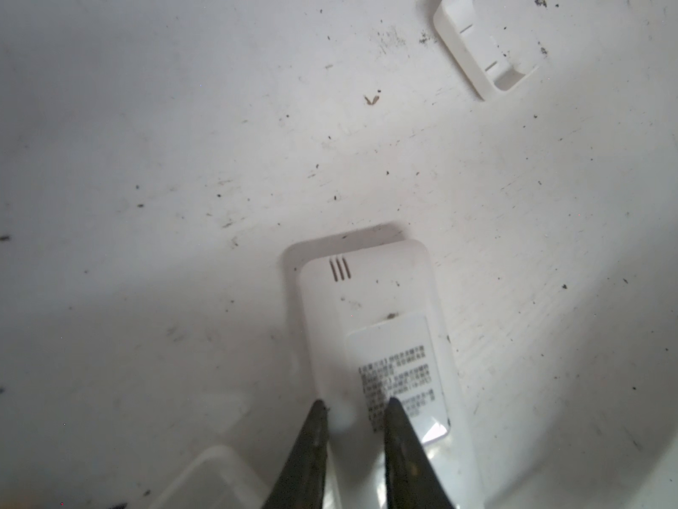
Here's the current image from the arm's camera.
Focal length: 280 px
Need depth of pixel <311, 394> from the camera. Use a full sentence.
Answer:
Relative to the camera, pixel <311, 394> sits at a depth of 10.8 centimetres.
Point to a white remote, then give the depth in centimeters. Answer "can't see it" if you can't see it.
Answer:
<368, 299>, 10.2 centimetres
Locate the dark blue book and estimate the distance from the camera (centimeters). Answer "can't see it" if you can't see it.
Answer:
can't see it
